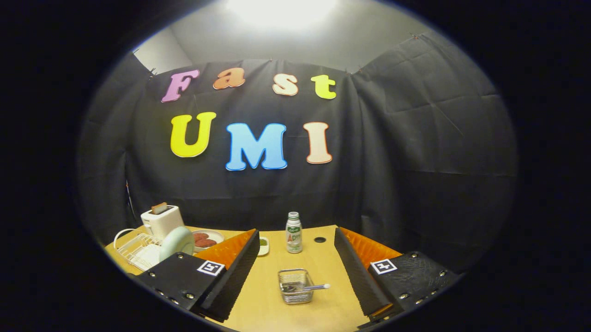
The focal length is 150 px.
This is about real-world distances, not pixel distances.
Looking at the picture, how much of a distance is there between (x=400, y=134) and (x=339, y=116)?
0.459 metres

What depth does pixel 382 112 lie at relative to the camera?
77.9 cm

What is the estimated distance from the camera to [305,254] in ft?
1.644

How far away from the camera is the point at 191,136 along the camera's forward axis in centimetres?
70.1

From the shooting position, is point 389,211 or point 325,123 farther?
point 325,123

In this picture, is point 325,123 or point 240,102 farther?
point 325,123

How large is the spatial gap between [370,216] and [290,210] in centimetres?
51.9

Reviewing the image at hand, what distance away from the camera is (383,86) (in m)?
0.730

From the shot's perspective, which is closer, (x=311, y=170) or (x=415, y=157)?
(x=415, y=157)

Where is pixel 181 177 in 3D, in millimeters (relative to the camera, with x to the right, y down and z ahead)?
(-676, 35, 678)

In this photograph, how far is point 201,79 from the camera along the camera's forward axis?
0.696m

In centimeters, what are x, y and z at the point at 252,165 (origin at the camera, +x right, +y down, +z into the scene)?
(-25.7, -4.0, 81.3)

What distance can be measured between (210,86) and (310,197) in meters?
1.085

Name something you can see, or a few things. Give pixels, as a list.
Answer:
- table (323, 309)

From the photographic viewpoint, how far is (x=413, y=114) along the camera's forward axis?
57.4 cm

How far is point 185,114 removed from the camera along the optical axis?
681mm

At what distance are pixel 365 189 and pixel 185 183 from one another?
1.110m

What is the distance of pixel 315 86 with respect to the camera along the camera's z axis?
94.6 cm
